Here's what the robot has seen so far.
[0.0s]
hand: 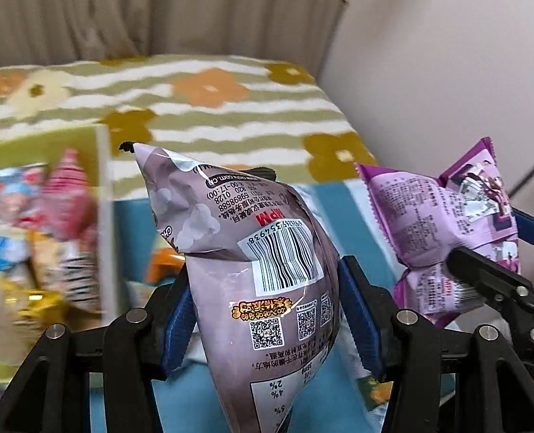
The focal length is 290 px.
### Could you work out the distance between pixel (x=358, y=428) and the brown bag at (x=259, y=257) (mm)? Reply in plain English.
Roughly 340 mm.

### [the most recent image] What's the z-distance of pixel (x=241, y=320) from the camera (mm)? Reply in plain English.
It's about 94 mm away.

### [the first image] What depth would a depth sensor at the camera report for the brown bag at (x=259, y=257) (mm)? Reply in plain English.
Approximately 101 mm.

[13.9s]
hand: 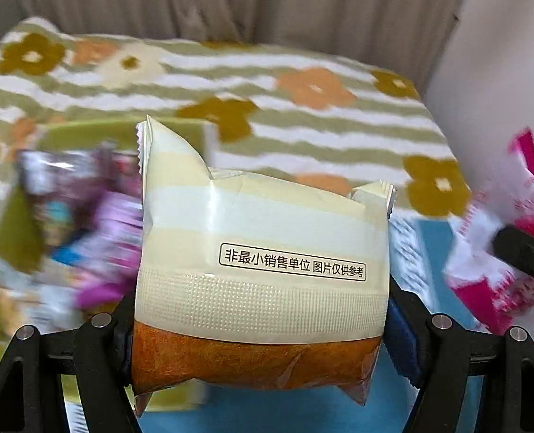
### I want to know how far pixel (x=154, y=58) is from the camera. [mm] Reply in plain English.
Looks like 888 mm.

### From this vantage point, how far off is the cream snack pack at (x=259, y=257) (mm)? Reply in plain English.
Its depth is about 78 mm.

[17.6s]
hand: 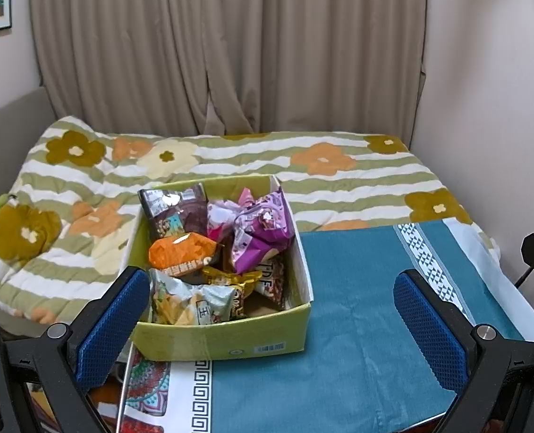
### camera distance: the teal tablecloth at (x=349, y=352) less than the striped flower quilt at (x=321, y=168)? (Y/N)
Y

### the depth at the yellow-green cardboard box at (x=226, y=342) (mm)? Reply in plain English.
337 mm from the camera.

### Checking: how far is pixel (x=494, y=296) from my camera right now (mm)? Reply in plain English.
It's 415 mm away.

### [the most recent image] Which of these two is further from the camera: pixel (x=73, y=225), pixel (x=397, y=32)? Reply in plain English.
It's pixel (x=397, y=32).

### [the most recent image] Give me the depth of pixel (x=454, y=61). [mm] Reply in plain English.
Looks like 985 mm.

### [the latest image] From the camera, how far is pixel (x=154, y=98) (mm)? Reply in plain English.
It's roughly 1375 mm from the lens.

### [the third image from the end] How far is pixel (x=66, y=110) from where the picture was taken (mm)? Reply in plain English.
Roughly 763 mm from the viewpoint.

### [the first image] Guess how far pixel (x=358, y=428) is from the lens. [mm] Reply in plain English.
The depth is 285 mm.

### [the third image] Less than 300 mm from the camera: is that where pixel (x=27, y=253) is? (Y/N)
N

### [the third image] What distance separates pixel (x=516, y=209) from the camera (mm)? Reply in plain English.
Approximately 772 mm.

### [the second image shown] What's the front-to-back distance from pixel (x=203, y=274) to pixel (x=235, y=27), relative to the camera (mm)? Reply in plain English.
Around 962 mm deeper.

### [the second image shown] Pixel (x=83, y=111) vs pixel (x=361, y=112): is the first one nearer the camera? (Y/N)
Y

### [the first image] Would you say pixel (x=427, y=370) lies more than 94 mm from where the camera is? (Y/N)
N

